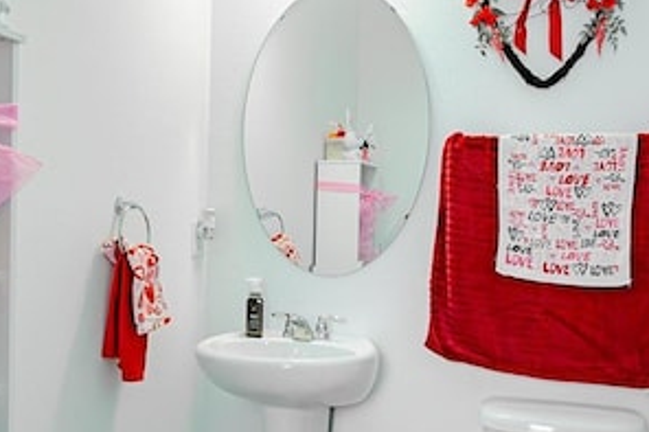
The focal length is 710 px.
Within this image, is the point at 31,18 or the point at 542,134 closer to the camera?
the point at 31,18

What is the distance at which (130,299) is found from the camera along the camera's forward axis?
6.10 feet

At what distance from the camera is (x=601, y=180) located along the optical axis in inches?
73.6

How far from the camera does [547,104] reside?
204cm

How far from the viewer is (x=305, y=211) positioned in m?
2.27

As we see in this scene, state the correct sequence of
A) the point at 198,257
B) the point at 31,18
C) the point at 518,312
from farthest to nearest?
the point at 198,257 → the point at 518,312 → the point at 31,18

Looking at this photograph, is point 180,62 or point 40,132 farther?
point 180,62

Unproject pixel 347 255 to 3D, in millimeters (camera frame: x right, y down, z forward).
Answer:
(73, 127, 2228)

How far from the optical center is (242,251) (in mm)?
2350

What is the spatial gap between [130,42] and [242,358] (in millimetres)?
914

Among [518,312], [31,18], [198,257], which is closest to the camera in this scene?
[31,18]

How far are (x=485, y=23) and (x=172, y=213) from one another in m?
1.09

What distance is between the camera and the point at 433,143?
2144 millimetres

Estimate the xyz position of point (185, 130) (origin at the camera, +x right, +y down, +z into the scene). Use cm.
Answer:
(-44, -27, 227)

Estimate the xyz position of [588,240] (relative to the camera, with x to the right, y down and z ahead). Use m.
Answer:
(0.70, 0.07, 1.88)

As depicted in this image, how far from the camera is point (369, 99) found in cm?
220

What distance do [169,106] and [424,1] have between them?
0.83 meters

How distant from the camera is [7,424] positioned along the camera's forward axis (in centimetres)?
133

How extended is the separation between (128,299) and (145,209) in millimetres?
305

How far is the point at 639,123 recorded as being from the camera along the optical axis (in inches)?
77.4

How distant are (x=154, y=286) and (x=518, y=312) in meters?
1.00

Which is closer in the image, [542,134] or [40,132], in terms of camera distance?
[40,132]

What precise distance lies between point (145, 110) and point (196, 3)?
47 centimetres
